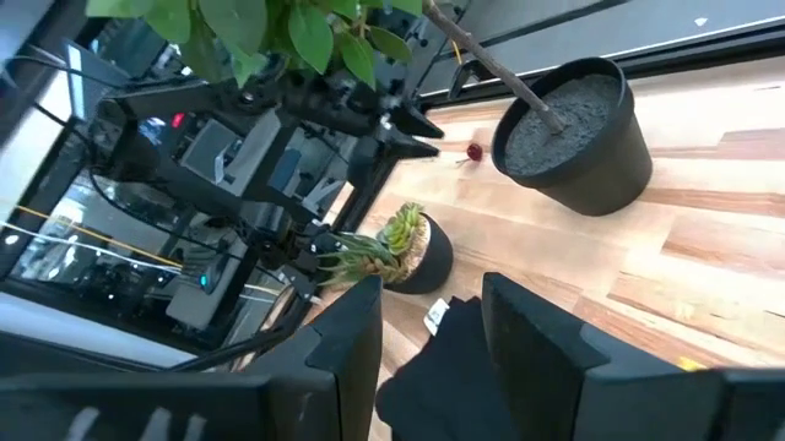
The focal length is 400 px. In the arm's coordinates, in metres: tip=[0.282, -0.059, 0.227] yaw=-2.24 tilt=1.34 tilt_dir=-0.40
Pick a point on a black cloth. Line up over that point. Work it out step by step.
Black cloth: at (439, 399)
Going straight down, the gripper lands: below the image
Error right in the image ~ -0.196 m
Error up in the image ~ 0.103 m
Image right, in the arm's axes = (cos(yaw), sin(yaw)) = (cos(-2.24), sin(-2.24)) = (-0.620, -0.784)
Image up, in the arm's axes = (-sin(yaw), cos(yaw)) = (0.784, -0.620)
Move = error right * image right + error up * image up = -0.196 * (-0.620, -0.784) + 0.103 * (0.784, -0.620) = (0.202, 0.090) m
New position = tip + move = (0.282, -0.059) + (0.202, 0.090) = (0.484, 0.031) m
Length of the move = sqrt(0.202**2 + 0.090**2) = 0.221 m
Lined up to begin with (within 0.02 m)? 0.221 >= 0.02, so no
